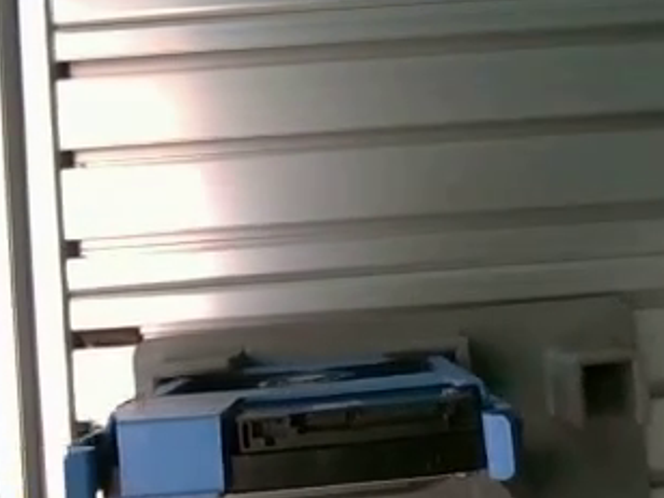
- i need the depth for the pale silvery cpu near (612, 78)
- I can't find the pale silvery cpu in this picture.
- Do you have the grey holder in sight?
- yes
